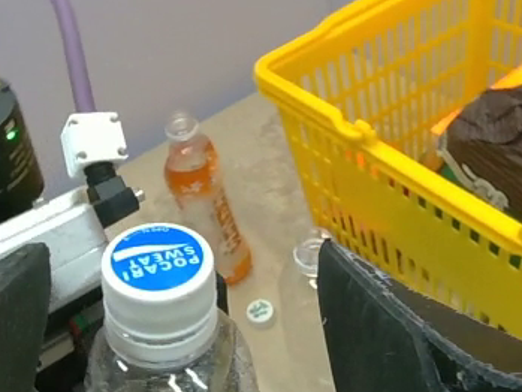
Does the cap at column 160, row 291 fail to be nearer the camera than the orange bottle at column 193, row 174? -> no
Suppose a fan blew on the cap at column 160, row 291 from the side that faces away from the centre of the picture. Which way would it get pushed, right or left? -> right
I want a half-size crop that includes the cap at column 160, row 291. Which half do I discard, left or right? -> right
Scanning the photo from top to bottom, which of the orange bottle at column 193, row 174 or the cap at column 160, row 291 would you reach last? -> the cap
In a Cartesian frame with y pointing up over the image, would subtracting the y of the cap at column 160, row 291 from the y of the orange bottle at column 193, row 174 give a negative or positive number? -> positive
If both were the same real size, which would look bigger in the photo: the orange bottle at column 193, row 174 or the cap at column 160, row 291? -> the cap
